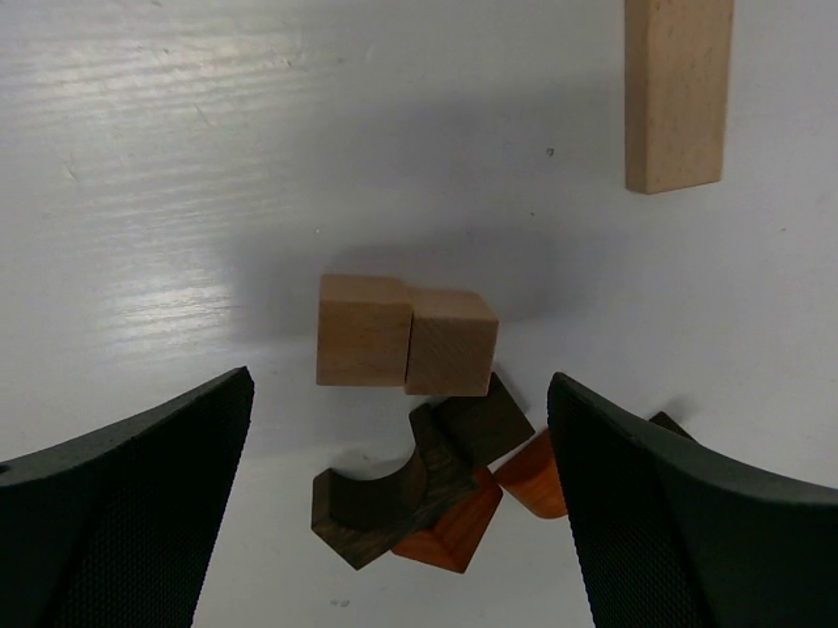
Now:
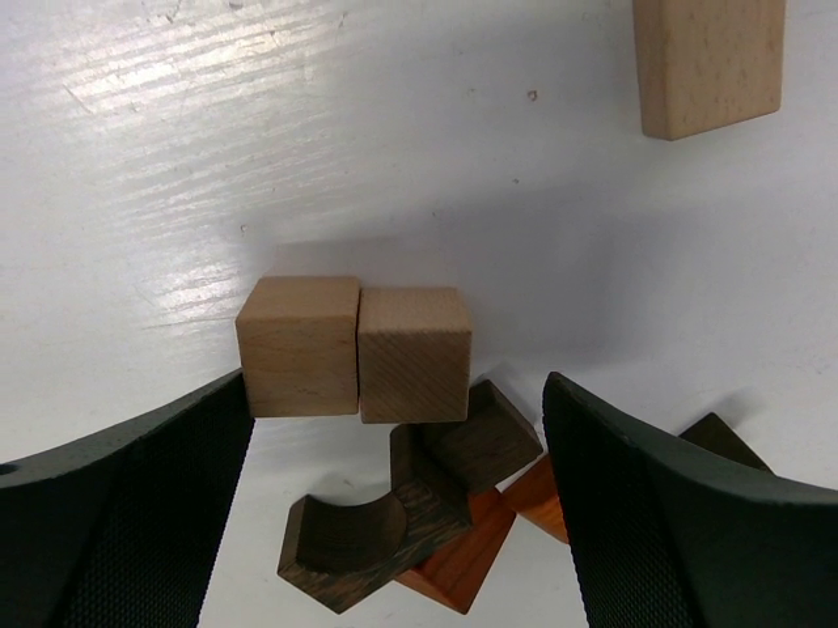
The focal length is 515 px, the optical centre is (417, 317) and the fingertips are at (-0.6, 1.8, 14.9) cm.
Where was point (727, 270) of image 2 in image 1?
[679, 297]
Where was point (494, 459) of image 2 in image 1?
[496, 437]
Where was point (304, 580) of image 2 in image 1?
[333, 535]
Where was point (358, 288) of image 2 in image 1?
[404, 286]
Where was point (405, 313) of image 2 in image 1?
[446, 306]
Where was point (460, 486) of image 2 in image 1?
[468, 458]
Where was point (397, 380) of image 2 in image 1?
[438, 358]
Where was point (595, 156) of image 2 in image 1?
[591, 201]
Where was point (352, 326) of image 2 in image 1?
[410, 312]
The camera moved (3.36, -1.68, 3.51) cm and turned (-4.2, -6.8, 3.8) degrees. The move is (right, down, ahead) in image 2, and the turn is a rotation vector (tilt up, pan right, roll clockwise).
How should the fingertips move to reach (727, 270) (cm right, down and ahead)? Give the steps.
Match in image 1: (679, 297)
Lens distortion: small
With the camera's turn undone = (679, 297) rotated by (4.2, 6.8, -3.8) degrees = (760, 235)
Disparity in y = 235 - 270 = -35 px
Pixels from centre = 235 - 317 = -82 px
Depth = (focal length · move down - pixels from centre · move ahead) / disparity = (515 · (-1.68) - (-82) · 3.51) / (-35) = (-865.2 - (-287.82)) / (-35) = -577.38 / (-35) = 16.5 cm
Right of the camera ≈ 10.1 cm
Down from the camera ≈ -1.5 cm
Offset = (right, down, depth) - fingertips = (10.1, -1.5, 16.5) - (-0.6, 1.8, 14.9) = (10.7, -3.3, 1.6) cm
Between the fingers? no
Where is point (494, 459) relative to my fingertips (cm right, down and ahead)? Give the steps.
Match in image 1: (496, 437)
Lens distortion: small
With the camera's turn undone = (496, 437) rotated by (4.2, 6.8, -3.8) degrees = (565, 393)
Disparity in x = 565 - 494 = 71 px
Pixels from centre = 565 - 417 = 148 px
Depth = (focal length · move right - pixels from centre · move ahead) / disparity = (515 · 3.36 - 148 · 3.51) / 71 = (1730.4 - 519.48) / 71 = 1210.92 / 71 = 17.1 cm
Right of the camera = (x - centre x) · depth / focal length = (494 - 417) · 17.1 / 515 = 2.6 cm
Down from the camera = (y - centre y) · depth / focal length = (459 - 317) · 17.1 / 515 = 4.7 cm
Offset = (right, down, depth) - fingertips = (2.6, 4.7, 17.1) - (-0.6, 1.8, 14.9) = (3.2, 2.9, 2.2) cm
Between the fingers? no
